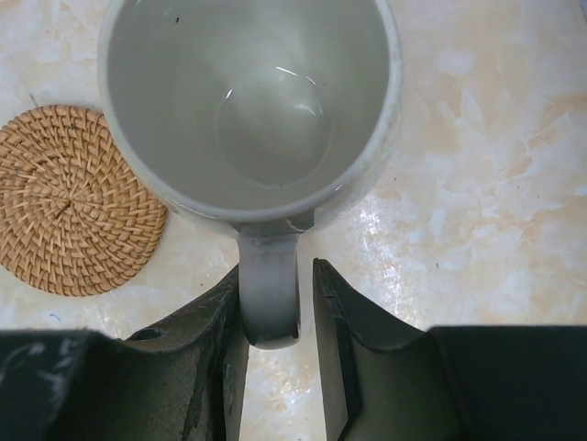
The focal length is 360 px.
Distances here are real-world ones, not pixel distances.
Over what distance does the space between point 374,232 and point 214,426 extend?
13.0cm

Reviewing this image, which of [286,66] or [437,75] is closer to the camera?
[286,66]

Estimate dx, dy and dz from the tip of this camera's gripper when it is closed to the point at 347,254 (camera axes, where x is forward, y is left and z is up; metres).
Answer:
(0.038, -0.032, 0.004)

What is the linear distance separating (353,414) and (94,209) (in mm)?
168

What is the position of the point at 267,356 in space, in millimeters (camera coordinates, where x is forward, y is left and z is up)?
(192, 14, -71)

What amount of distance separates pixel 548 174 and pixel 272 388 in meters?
0.182

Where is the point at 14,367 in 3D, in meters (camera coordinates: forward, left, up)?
(0.032, 0.025, -0.013)

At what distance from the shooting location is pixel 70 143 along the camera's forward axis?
0.180 meters

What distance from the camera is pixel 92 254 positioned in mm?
186

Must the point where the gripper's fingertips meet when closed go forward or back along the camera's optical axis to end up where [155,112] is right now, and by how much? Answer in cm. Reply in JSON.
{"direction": "back", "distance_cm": 4.3}

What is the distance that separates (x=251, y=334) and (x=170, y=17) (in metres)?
0.094

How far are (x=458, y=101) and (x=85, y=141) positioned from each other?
0.622 feet

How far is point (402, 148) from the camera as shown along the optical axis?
183 millimetres

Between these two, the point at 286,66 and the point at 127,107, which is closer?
the point at 127,107

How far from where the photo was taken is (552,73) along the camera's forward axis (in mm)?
178

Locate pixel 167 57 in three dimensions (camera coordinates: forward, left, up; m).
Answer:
(0.106, 0.037, 0.049)

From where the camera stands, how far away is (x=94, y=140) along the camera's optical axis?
180 mm

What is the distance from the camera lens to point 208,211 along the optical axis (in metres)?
0.099

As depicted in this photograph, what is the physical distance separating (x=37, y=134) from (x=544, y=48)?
259 mm

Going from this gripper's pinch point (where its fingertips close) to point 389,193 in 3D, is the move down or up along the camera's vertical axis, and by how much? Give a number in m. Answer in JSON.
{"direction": "up", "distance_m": 0.036}

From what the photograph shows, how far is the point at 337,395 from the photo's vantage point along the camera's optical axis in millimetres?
83

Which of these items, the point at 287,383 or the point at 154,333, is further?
the point at 287,383

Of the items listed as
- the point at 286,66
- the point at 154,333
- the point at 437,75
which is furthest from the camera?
the point at 437,75

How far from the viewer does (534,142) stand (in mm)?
180

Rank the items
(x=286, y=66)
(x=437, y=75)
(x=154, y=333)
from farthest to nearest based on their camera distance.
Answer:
1. (x=437, y=75)
2. (x=286, y=66)
3. (x=154, y=333)

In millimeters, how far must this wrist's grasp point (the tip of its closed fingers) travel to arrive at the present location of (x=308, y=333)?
57

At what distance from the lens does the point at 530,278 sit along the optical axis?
18.5cm
